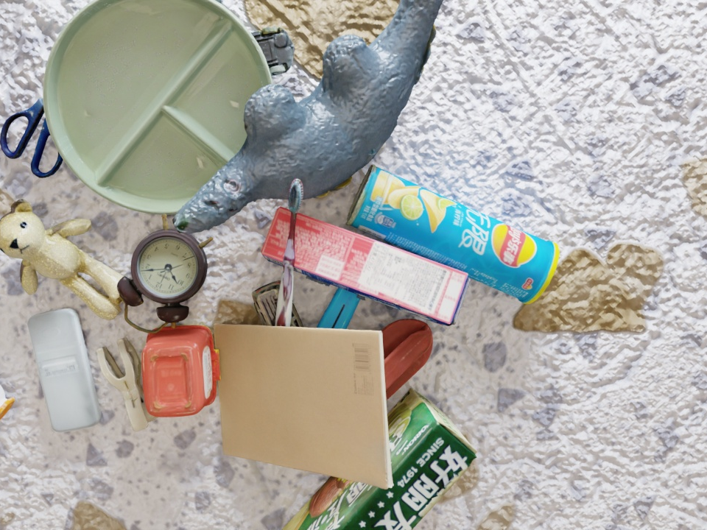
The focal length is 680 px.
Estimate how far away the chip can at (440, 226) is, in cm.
70.6
